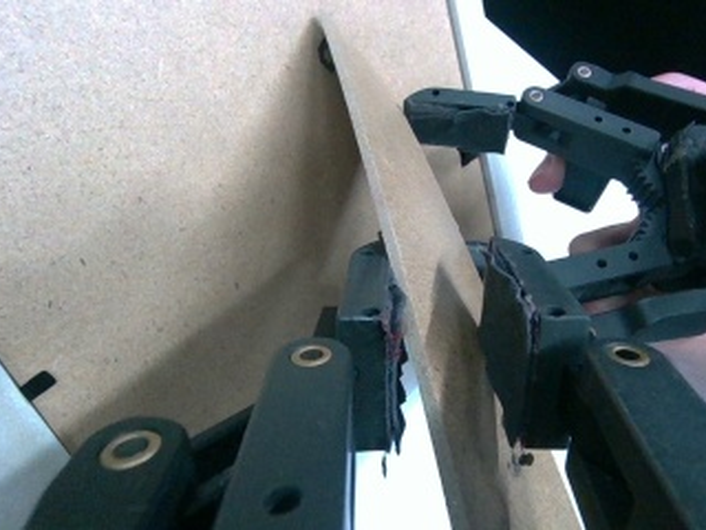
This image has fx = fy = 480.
- Please verify whether the lens is less than 7.8 in from pixel (159, 345). Answer yes or no.
- Yes.
- For pixel (486, 62) and pixel (343, 398), how much farther from the camera is the first? No need to be exact. Tell me briefly.
- Roughly 15 in farther from the camera.
- is pixel (444, 294) nearer to camera compared to pixel (393, 394)
Answer yes or no.
- No.
- Now find how far pixel (605, 210) is from pixel (444, 294). No need to be exact. Tell me briefly.
- Straight line: 13 in.
- Depth reading at pixel (605, 210)? No need to be exact. Answer in a sentence.
- It's roughly 15 in from the lens.
